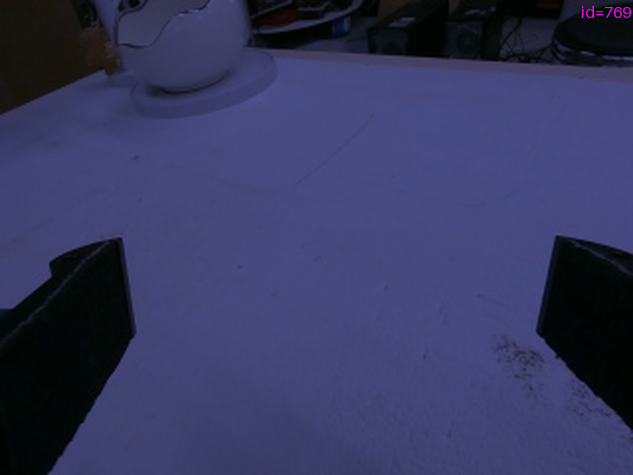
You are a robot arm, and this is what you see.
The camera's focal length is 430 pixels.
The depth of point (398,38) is 155.6 cm.
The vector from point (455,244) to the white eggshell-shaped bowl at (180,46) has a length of 31.2 cm.
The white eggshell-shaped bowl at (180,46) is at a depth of 39.0 cm.
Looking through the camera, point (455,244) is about 23.2 cm away.
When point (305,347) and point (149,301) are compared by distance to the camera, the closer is point (305,347).
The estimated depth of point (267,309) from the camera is 21.3 cm.
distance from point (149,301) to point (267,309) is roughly 6.8 cm
